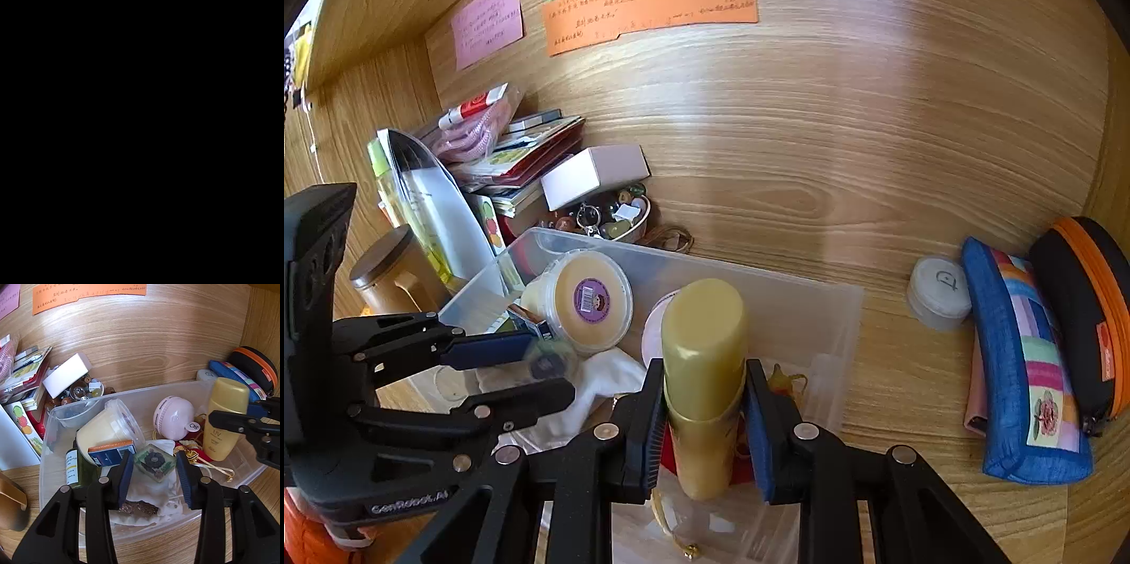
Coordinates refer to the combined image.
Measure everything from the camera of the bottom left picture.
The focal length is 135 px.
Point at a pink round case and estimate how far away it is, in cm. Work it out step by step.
Pixel: (174, 419)
Opposite edges: (155, 410), (189, 425)
Size in the image = sqrt((189 - 155)^2 + (425 - 410)^2) = 37 px
True size ≈ 5.0 cm
Distance from the camera = focal length * true size / size in the image = 135 * 5.0 / 37 = 18.2 cm
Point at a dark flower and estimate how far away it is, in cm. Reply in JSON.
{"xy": [155, 463], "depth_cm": 11.8}
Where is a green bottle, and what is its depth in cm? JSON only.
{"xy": [74, 468], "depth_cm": 12.3}
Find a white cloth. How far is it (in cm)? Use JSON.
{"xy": [156, 496], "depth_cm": 9.8}
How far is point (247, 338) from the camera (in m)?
0.28
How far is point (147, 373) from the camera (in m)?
0.29
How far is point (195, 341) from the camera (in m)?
0.28
